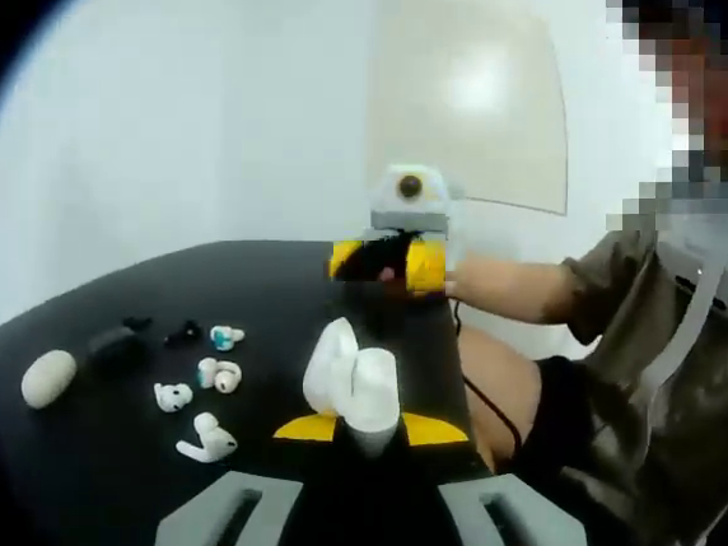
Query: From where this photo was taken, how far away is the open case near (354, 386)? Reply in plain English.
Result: In this image, the depth of the open case near (354, 386) is roughly 10.0 cm.
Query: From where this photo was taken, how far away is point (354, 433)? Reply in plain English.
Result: In this image, the depth of point (354, 433) is roughly 8.6 cm.
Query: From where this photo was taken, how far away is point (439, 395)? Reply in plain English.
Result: In this image, the depth of point (439, 395) is roughly 13.8 cm.
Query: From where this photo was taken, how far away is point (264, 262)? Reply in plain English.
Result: In this image, the depth of point (264, 262) is roughly 47.1 cm.
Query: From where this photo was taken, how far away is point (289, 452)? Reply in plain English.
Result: In this image, the depth of point (289, 452) is roughly 6.8 cm.
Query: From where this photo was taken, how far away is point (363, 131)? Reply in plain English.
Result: In this image, the depth of point (363, 131) is roughly 66.9 cm.
